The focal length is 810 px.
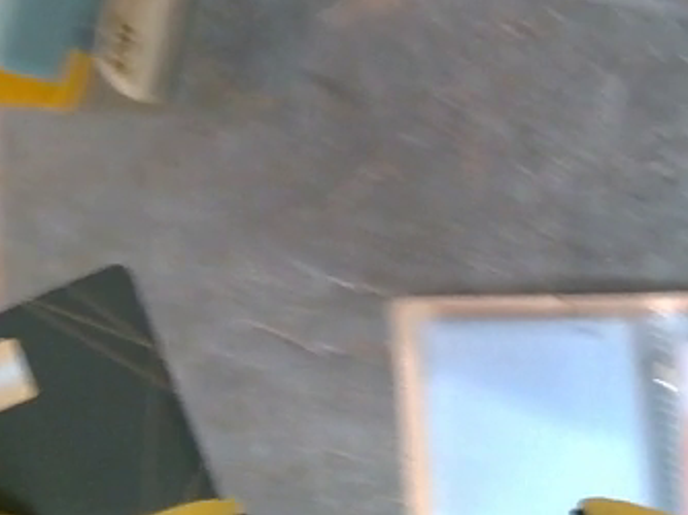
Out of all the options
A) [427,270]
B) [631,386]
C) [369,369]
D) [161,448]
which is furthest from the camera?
[369,369]

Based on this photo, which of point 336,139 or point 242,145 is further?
point 242,145

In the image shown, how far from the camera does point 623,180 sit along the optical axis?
16.4cm

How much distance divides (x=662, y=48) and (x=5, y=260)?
466 mm

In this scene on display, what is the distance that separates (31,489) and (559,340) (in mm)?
108

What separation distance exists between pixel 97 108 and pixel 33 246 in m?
0.13

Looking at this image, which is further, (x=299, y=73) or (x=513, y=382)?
(x=299, y=73)

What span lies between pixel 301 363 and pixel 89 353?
130mm

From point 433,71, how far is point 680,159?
0.07 meters

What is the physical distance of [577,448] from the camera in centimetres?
17.0

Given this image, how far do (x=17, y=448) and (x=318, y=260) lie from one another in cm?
12.5

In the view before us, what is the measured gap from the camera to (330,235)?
248mm

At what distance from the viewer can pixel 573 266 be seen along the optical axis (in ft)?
0.58

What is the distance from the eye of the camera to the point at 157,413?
0.453 ft

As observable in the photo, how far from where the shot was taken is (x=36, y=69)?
302mm

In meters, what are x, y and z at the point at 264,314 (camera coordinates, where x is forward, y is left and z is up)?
(0.281, 0.027, -0.019)

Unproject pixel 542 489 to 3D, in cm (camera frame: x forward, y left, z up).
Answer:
(17.8, -4.4, -5.2)

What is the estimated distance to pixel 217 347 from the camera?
31.0 cm

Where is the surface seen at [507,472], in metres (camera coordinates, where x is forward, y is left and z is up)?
(0.187, -0.038, -0.050)

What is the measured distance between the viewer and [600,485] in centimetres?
16.5

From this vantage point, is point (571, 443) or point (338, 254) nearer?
point (571, 443)

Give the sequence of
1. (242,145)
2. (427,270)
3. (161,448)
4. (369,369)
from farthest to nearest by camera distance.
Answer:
(242,145) > (369,369) > (427,270) > (161,448)

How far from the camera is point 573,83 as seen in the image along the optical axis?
0.567 ft
